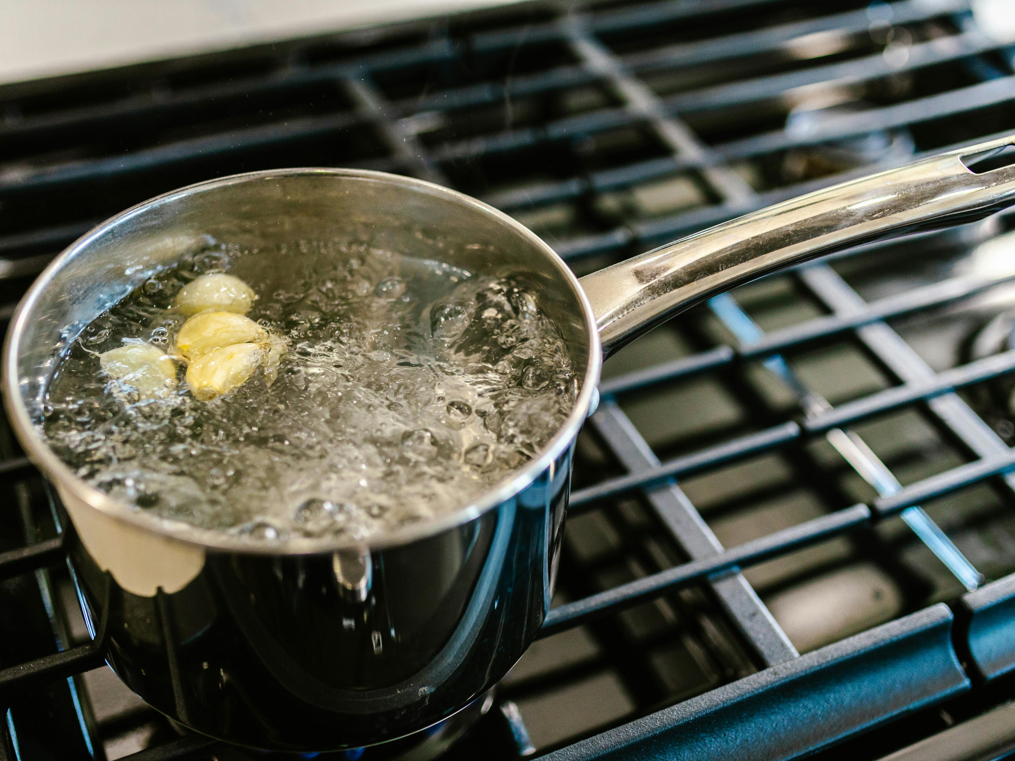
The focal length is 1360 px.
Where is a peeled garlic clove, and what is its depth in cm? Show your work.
Location: (215, 332)
Edges: (175, 341), (265, 330)
Apparent size = √((265 - 175)² + (341 - 330)²) = 91 px
Actual size ≈ 2.8 cm
Depth = focal length × actual size / apparent size = 1360 × 2.8 / 91 = 41.8 cm
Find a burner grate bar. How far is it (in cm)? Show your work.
Location: (613, 415)
Edges: (580, 19), (765, 665)
Apparent size = √((765 - 580)² + (665 - 19)²) = 672 px
Actual size ≈ 23.8 cm
Depth = focal length × actual size / apparent size = 1360 × 23.8 / 672 = 48.2 cm
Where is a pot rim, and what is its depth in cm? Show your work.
Location: (286, 546)
Edges: (5, 399), (595, 379)
Apparent size = √((595 - 5)² + (399 - 379)²) = 590 px
Actual size ≈ 14.5 cm
Depth = focal length × actual size / apparent size = 1360 × 14.5 / 590 = 33.4 cm
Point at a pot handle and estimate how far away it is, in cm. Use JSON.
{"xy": [819, 229], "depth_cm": 41.7}
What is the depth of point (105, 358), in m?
0.407
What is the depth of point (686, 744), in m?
0.402
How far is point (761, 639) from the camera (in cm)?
42.6
